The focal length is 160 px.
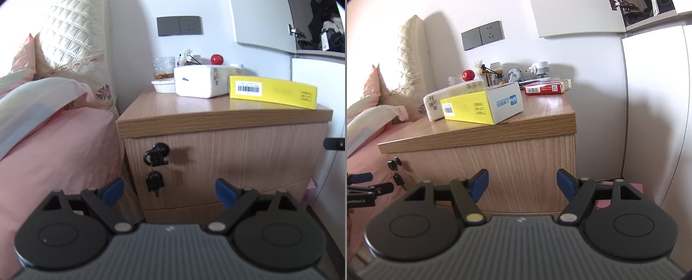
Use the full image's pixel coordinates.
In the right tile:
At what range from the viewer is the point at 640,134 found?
19.07 inches

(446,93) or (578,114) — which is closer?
(446,93)

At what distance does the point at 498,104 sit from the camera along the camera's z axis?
0.587 feet

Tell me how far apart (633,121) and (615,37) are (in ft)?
1.162

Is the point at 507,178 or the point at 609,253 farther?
the point at 507,178

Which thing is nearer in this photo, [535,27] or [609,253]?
[609,253]

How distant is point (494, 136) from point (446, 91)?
17.8 centimetres

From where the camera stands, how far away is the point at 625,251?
0.034 m

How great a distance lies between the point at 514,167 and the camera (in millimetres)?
219

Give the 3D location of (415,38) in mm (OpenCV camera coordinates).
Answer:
(-475, -425, 501)

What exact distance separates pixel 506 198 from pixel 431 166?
0.143 m

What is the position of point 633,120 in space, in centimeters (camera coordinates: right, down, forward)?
(45.3, -5.5, 53.6)

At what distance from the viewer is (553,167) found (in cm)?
20.9

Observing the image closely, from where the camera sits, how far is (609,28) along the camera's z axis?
439 millimetres

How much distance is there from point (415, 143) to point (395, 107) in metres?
0.382

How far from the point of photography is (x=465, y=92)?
30.5 centimetres

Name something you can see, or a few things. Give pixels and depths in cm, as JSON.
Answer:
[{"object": "keys", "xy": [395, 163], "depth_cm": 25.8}, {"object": "white wardrobe", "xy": [655, 107], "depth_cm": 36.0}, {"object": "red box", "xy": [546, 87], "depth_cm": 29.3}]

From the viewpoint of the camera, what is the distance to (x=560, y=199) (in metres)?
0.232
